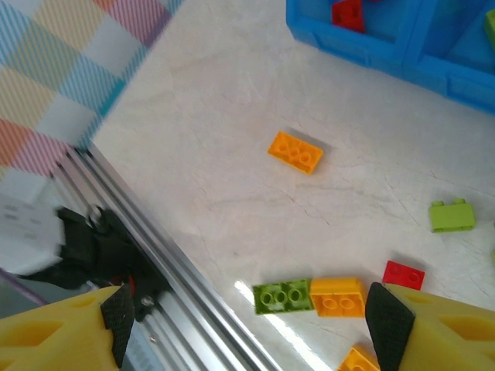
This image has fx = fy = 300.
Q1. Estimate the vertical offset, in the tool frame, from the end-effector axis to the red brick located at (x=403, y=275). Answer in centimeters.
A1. In the end effector's frame, the vertical correction needed to align with the red brick located at (x=403, y=275) is 12.1 cm down.

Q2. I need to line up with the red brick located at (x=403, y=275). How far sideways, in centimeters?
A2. Approximately 14.2 cm to the right.

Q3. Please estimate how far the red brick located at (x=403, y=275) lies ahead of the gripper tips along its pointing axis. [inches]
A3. 5.6 in or so.

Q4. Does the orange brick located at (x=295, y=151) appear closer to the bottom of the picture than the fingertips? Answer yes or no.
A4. No.

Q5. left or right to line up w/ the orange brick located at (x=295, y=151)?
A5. The orange brick located at (x=295, y=151)? right.

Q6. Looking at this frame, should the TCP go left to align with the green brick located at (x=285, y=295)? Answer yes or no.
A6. No.

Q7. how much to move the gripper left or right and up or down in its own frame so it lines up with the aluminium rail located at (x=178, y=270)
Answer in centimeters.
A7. Move 9.4 cm to the left and 21.8 cm down.

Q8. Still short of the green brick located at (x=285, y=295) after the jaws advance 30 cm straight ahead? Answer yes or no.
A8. No.

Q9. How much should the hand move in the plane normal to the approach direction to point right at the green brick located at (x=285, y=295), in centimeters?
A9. The alignment correction needed for the green brick located at (x=285, y=295) in the end effector's frame is 4.1 cm to the right and 17.2 cm down.

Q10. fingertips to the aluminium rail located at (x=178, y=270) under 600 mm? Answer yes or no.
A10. Yes.

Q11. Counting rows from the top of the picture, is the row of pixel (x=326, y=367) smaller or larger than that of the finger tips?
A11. The row number is larger for pixel (x=326, y=367).

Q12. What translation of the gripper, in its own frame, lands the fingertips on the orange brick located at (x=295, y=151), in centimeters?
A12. The TCP reaches the orange brick located at (x=295, y=151) after a tool-frame translation of 5.8 cm to the right, 4.9 cm down and 27.1 cm forward.

